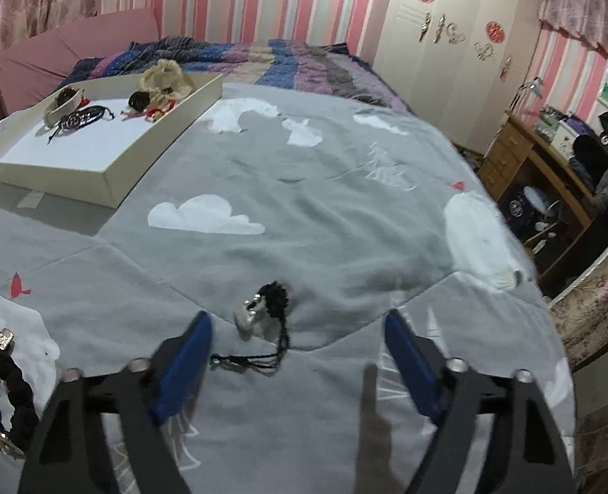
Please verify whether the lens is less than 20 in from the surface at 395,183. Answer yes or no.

yes

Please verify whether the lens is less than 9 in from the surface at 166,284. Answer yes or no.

yes

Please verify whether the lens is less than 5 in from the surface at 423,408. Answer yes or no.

yes

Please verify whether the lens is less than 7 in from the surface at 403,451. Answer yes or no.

yes

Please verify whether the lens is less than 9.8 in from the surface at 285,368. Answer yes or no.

yes

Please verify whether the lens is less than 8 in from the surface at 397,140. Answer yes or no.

no

